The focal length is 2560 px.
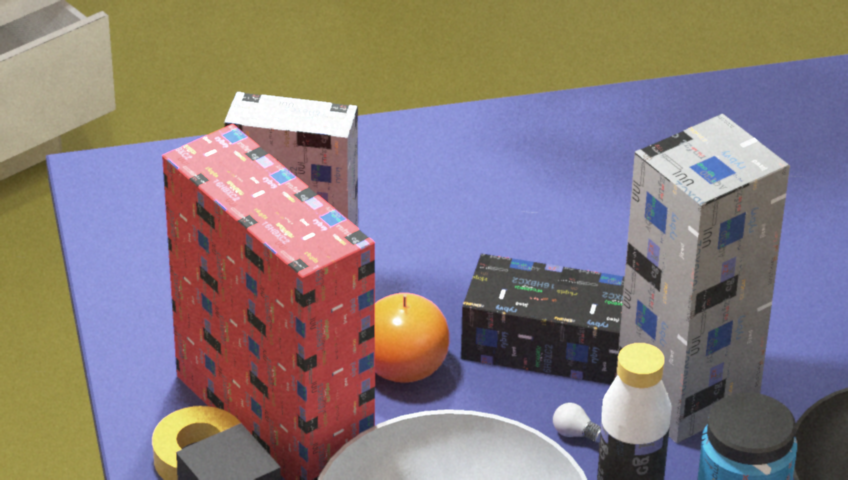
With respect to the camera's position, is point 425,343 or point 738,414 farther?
point 425,343

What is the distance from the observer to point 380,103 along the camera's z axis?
134.35 inches

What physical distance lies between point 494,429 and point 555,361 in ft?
0.39

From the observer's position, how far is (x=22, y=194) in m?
3.25

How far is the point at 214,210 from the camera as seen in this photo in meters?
1.71

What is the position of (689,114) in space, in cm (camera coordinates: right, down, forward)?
(22.1, -10.4, 212.9)

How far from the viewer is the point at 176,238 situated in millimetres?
1778

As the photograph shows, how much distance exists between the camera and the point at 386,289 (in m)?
1.95

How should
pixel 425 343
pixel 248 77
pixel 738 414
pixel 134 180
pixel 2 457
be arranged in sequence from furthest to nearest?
pixel 248 77, pixel 2 457, pixel 134 180, pixel 425 343, pixel 738 414

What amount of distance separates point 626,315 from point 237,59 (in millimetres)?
1742

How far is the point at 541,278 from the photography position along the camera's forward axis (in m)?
1.88

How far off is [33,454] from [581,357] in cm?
117.8

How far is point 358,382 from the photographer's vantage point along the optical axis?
1.74m

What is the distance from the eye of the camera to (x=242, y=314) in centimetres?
174.0

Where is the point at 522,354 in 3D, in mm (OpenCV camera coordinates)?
(72, 84, 1872)

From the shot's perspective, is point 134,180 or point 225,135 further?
point 134,180

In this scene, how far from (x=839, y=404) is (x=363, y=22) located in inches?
72.44
